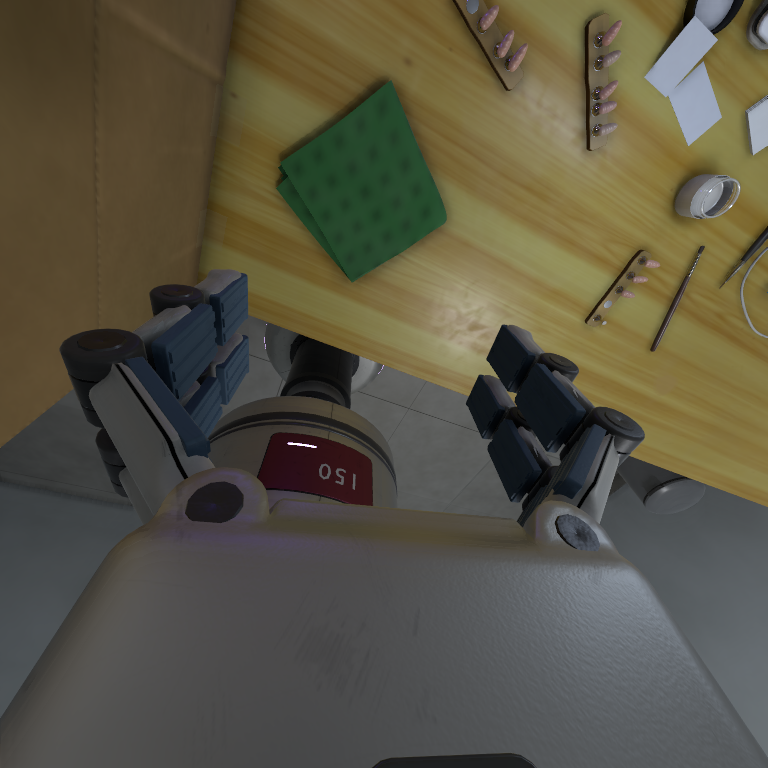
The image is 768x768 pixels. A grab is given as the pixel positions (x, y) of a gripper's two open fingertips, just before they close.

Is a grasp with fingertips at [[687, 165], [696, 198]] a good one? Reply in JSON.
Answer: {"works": true}

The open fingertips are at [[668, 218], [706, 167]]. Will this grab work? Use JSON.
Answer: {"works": true}

